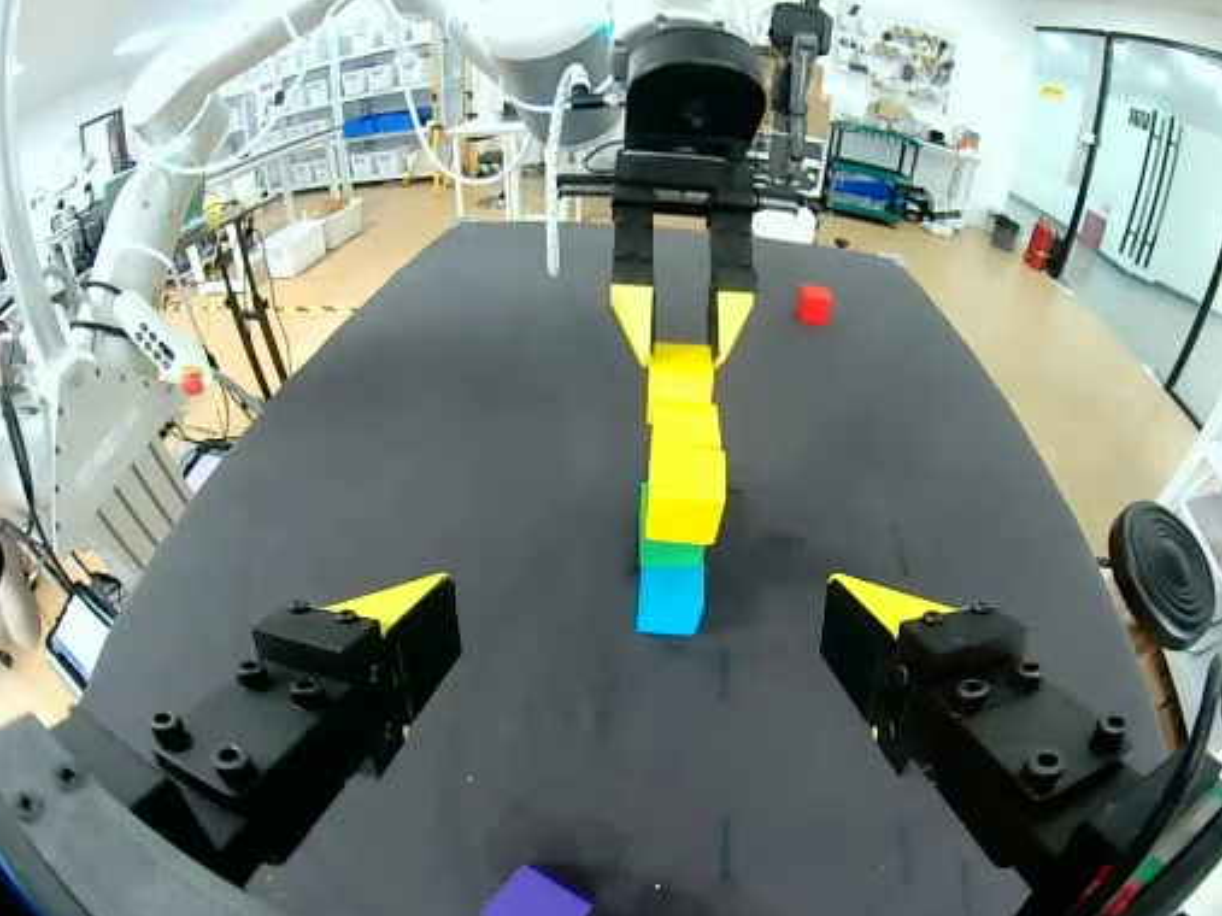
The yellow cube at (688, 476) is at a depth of 0.206 m.
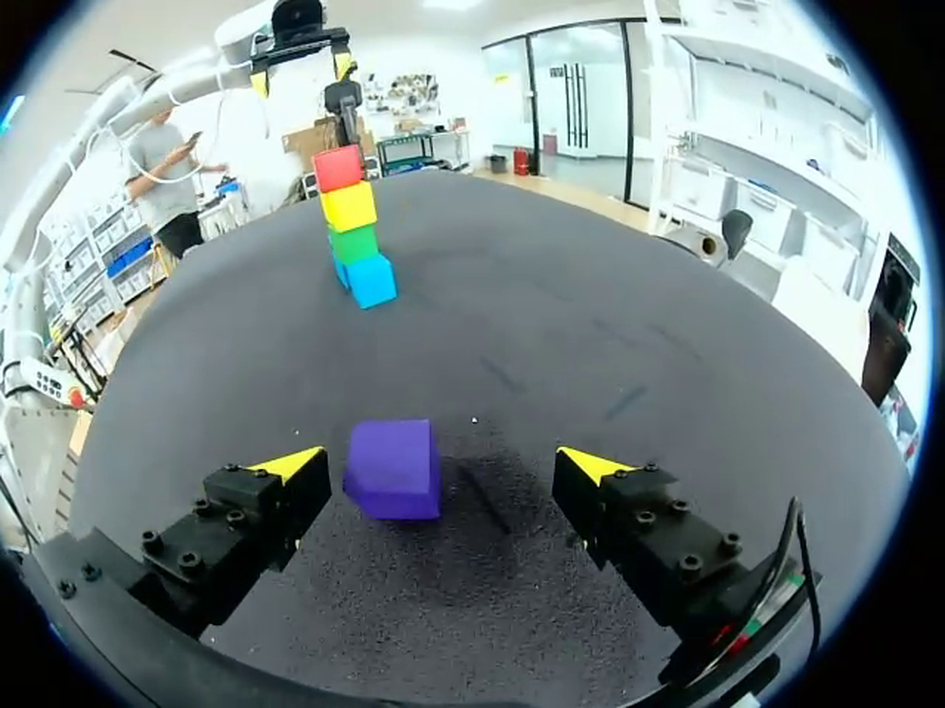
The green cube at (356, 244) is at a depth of 0.215 m.
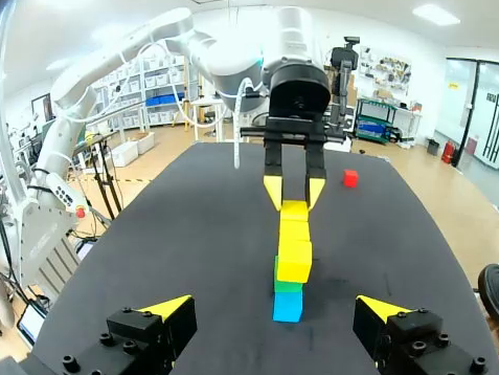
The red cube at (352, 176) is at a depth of 0.493 m.
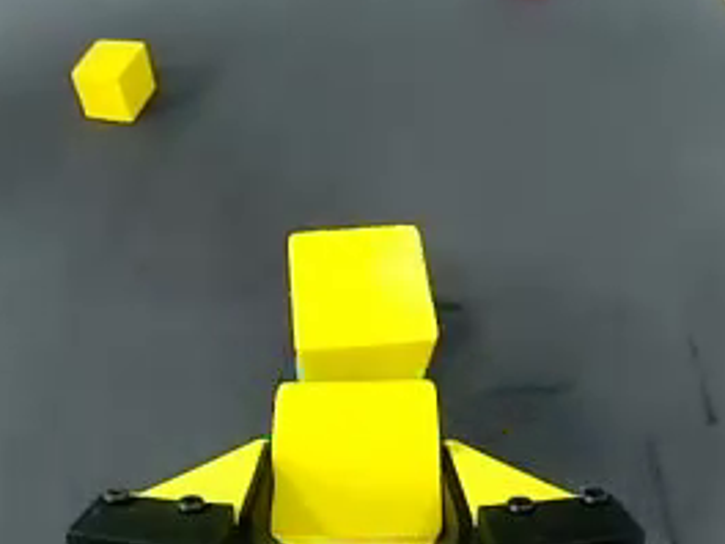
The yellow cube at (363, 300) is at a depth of 0.124 m.
